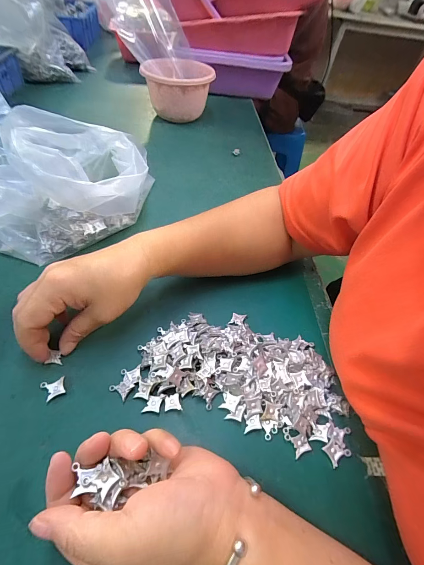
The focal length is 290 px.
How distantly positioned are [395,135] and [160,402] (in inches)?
10.33

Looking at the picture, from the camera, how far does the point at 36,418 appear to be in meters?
0.231

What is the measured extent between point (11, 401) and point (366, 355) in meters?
0.282

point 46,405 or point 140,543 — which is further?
point 46,405

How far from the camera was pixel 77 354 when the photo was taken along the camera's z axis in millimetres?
269

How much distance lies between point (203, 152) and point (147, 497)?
0.537 meters

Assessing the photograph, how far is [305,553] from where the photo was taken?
15.2 cm

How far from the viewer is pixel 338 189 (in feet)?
0.760

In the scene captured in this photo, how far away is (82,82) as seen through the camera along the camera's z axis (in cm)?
74.2

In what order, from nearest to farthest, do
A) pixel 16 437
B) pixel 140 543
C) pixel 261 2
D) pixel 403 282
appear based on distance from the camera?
1. pixel 140 543
2. pixel 403 282
3. pixel 16 437
4. pixel 261 2

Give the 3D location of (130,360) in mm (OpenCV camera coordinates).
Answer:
(-76, 72, 270)

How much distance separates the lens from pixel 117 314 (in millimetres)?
256

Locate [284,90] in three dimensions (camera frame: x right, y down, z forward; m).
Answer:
(0.260, -0.687, 1.036)

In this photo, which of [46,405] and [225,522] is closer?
[225,522]

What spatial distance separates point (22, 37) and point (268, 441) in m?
1.016

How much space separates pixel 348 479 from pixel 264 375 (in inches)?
3.78

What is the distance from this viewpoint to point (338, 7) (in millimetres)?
1622

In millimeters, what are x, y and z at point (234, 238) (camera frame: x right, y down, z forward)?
(23, -45, 296)

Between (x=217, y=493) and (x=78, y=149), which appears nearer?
(x=217, y=493)

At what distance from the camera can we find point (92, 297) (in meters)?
0.237

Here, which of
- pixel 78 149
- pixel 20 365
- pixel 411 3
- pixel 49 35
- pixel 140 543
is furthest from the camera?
pixel 411 3

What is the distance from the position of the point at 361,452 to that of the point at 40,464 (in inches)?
9.82

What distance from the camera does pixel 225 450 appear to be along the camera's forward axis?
23.2 centimetres
